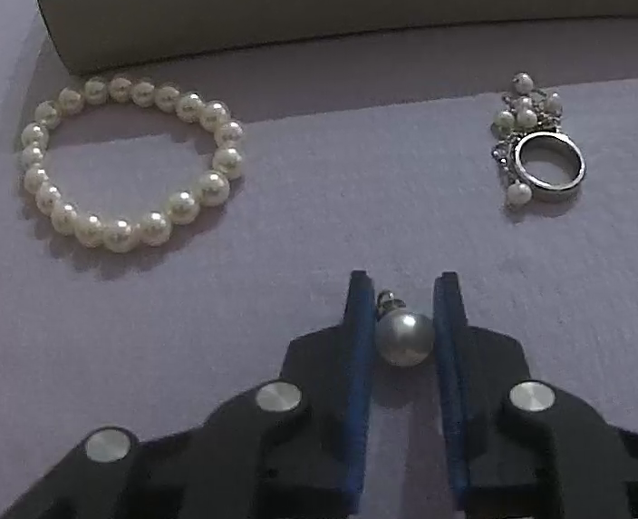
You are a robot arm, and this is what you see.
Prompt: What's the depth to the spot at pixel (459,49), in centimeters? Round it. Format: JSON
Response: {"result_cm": 17}

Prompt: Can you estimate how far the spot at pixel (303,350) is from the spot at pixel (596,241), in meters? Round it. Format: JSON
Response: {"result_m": 0.09}

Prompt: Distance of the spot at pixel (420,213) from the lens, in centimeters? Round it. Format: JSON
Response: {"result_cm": 14}

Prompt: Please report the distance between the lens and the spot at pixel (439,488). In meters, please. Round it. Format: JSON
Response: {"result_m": 0.11}

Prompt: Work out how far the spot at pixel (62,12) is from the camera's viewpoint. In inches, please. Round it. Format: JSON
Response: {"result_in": 6}

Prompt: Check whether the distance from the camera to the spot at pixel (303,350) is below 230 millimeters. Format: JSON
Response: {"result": true}

